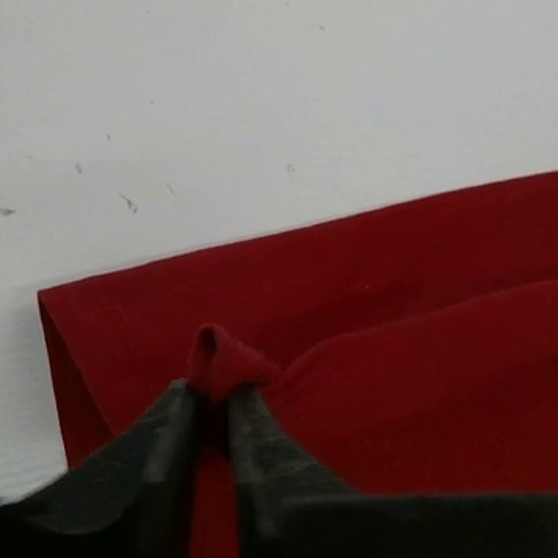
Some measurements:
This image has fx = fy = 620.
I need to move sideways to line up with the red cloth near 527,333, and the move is 12.7 cm right.
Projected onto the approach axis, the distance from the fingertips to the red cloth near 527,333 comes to 7.6 cm.
